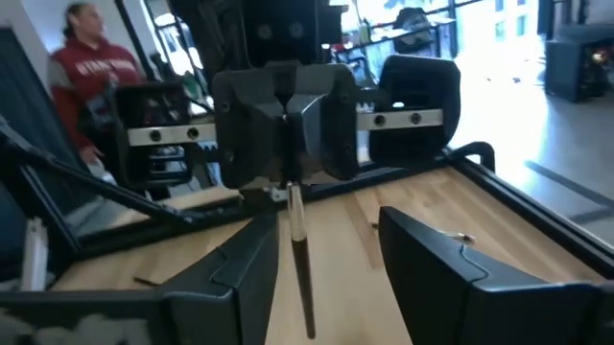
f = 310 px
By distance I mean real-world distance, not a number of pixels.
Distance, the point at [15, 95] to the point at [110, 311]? 3704 millimeters
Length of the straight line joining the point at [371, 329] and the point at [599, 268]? 232 millimeters
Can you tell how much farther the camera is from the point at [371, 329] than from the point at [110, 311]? 280 millimeters
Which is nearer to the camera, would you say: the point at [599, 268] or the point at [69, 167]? the point at [599, 268]
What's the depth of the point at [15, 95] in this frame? 2690 millimeters
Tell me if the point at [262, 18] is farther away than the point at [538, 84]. nope
